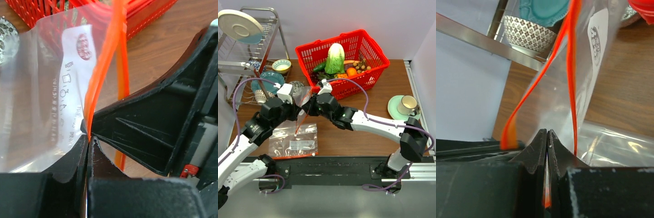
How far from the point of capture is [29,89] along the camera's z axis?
36.0cm

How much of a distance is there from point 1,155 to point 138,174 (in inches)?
11.00

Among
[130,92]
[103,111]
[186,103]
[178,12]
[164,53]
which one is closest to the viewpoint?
[186,103]

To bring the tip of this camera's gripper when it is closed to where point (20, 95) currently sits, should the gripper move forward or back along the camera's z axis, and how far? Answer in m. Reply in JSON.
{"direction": "forward", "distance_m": 0.206}

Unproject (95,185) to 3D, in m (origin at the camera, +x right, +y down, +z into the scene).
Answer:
(-0.003, 0.014, 0.033)

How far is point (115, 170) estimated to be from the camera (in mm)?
80

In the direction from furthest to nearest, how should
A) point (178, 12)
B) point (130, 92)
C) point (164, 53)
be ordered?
1. point (178, 12)
2. point (164, 53)
3. point (130, 92)

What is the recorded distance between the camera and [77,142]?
0.12 meters

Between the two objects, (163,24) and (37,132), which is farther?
(163,24)

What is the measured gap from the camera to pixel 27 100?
35.5cm

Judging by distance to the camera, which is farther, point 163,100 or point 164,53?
point 164,53

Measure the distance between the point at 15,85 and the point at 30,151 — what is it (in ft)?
0.46

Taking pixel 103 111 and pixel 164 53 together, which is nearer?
pixel 103 111

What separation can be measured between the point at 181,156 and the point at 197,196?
92 mm

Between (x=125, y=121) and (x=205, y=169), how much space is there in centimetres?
6.1

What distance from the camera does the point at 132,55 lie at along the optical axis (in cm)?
46.6

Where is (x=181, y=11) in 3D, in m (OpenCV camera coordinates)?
(0.229, -0.310, 0.571)

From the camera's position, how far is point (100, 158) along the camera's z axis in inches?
3.70

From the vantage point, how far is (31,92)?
1.178ft

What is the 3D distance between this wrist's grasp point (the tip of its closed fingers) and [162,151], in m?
0.06

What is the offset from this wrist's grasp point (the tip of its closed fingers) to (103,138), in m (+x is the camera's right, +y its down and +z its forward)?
(0.012, 0.000, 0.003)

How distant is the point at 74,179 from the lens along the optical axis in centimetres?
6.3

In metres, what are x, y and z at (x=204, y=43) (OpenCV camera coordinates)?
(0.052, -0.036, 0.099)

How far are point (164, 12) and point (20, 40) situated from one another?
0.40 metres

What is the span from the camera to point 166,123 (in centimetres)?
12.8

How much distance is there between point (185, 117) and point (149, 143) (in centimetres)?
3.3

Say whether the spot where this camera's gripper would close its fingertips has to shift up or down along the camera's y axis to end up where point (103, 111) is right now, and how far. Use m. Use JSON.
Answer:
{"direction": "up", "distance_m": 0.024}
